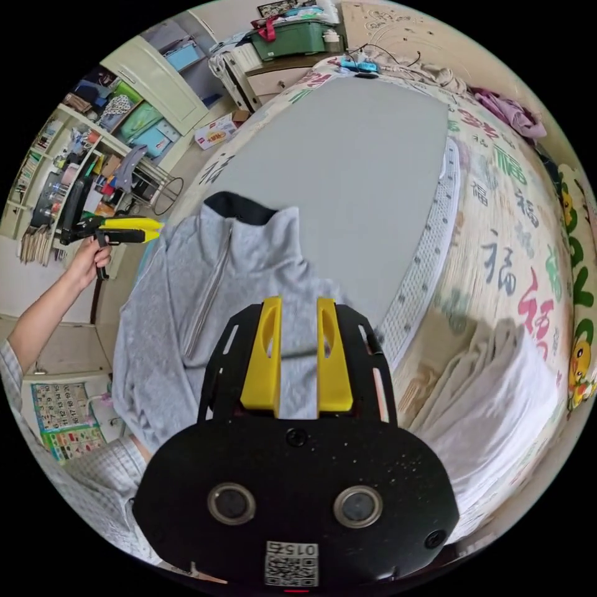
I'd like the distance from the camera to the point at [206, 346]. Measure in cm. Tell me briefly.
Maybe 26 centimetres.

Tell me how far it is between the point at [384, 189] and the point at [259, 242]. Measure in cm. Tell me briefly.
21 centimetres or so.

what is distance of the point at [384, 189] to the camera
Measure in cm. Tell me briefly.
22 centimetres, roughly.

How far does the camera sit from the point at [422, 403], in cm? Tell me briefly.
19 centimetres, roughly.

